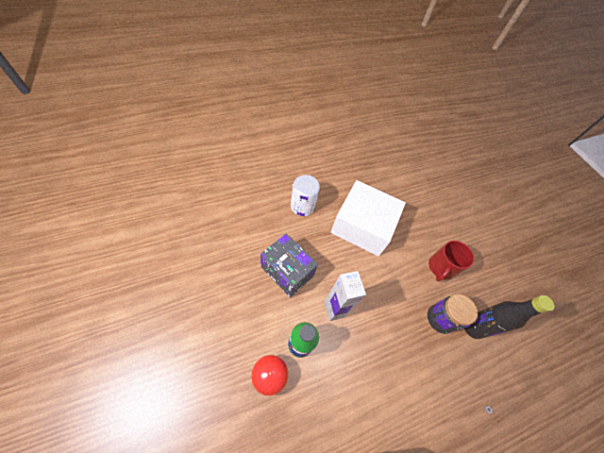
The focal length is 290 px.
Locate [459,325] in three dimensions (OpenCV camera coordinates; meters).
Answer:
(0.361, 0.226, 0.675)

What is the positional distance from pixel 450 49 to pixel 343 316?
1.469 metres

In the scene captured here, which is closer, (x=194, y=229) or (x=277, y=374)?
(x=277, y=374)

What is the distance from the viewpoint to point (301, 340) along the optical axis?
588 mm

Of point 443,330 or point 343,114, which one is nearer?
point 443,330

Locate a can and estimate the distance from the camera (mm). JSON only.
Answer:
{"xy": [305, 194], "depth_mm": 791}

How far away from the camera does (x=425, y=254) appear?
2.826ft

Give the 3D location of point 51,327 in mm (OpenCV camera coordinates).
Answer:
(-570, 228, 669)

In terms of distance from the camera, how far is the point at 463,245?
2.611 feet

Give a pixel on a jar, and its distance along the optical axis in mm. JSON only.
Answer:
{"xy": [452, 313], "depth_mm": 669}

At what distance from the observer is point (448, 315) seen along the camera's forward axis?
2.226 ft

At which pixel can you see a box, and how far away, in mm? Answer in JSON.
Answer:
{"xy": [288, 264], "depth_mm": 707}

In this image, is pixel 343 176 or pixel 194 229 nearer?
pixel 194 229

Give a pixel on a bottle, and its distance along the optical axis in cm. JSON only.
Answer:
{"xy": [507, 316], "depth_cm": 63.1}

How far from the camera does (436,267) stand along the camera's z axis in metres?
0.811

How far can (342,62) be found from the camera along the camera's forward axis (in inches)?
51.56

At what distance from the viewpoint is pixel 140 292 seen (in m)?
0.727

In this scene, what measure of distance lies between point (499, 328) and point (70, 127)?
136.1cm

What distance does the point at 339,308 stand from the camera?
0.637 metres

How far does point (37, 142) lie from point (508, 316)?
138.5cm

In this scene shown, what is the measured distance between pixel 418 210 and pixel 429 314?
337mm
